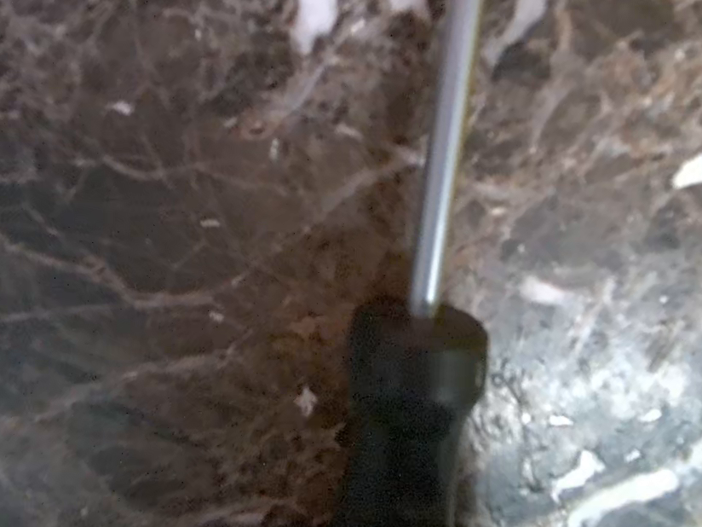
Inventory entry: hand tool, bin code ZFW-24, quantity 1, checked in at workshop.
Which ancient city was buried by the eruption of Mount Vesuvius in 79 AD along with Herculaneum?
Pompeii was buried along with Herculaneum.
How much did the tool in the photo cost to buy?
I can't tell the tool's price from the photo.
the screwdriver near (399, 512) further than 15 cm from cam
No.
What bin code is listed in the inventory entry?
ZFW-24
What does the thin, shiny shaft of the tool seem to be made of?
The shaft seems to be made of metal.
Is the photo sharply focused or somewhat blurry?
Somewhat blurry
